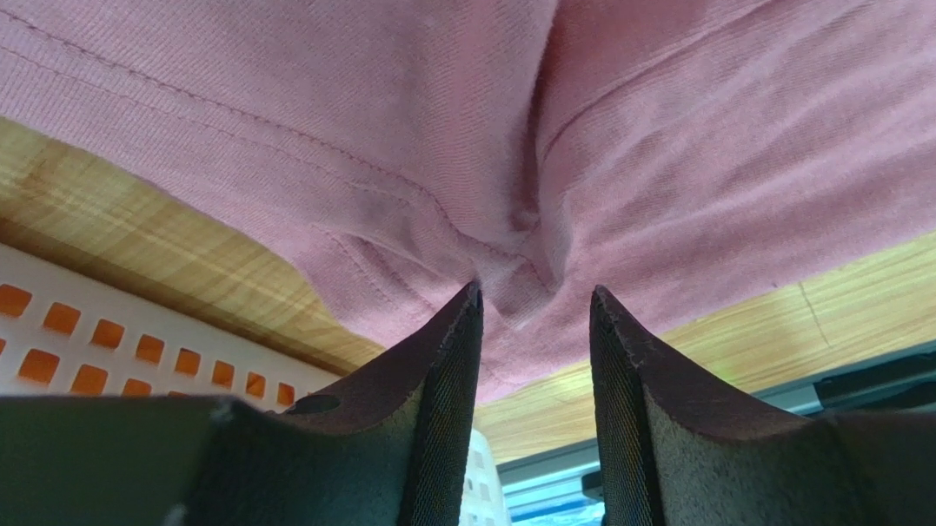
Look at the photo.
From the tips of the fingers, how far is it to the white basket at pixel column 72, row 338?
It measures 113 millimetres.
